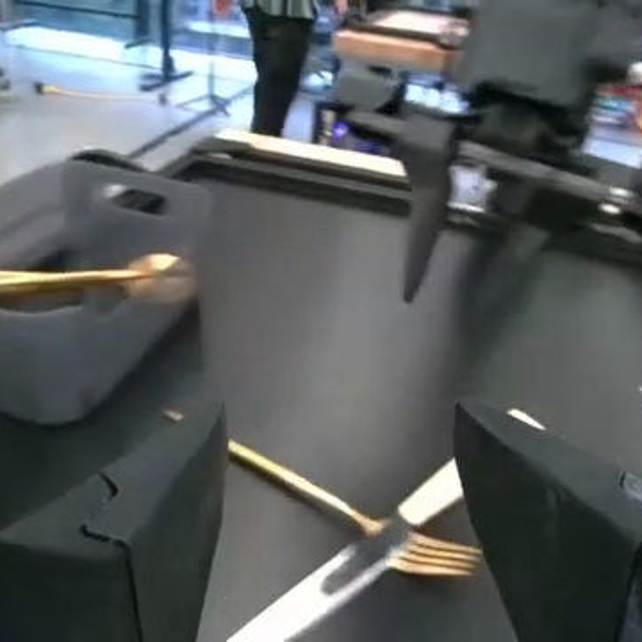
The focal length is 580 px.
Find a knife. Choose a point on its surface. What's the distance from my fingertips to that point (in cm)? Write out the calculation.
Where the fingertips would meet: at (342, 427), depth ≈ 11.0 cm
Knife: at (352, 569), depth ≈ 26.9 cm
Forward = object depth - fingertip depth = 26.9 - 11.0 = 15.9 cm
Right of the fingertips ≈ 1.9 cm
Down from the fingertips ≈ 9.4 cm
Distance = sqrt(forward^2 + right^2 + down^2) = sqrt(15.9^2 + 1.9^2 + 9.4^2) = 18.6 cm
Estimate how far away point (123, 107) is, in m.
3.715
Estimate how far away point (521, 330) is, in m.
0.452
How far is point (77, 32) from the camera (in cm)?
458.7
